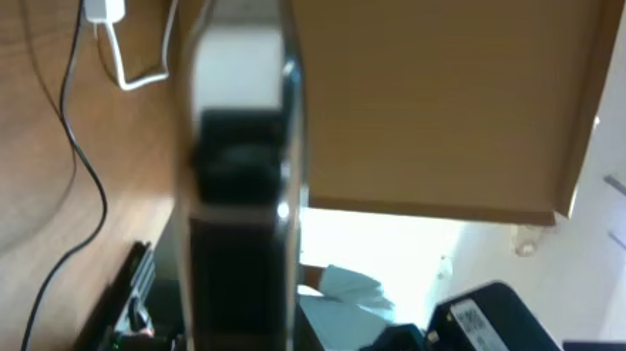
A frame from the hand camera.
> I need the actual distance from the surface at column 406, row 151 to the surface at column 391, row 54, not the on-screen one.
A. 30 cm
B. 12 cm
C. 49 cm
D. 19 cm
D. 19 cm
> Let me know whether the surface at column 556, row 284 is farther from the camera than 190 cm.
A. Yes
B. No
A. Yes
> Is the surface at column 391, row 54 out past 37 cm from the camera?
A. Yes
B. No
A. Yes
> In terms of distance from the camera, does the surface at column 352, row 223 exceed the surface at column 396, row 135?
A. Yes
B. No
A. Yes
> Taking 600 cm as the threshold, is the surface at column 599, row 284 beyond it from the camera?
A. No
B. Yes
A. No
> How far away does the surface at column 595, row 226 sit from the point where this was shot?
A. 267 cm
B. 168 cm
A. 267 cm
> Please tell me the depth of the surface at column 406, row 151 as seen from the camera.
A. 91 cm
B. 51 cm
A. 91 cm
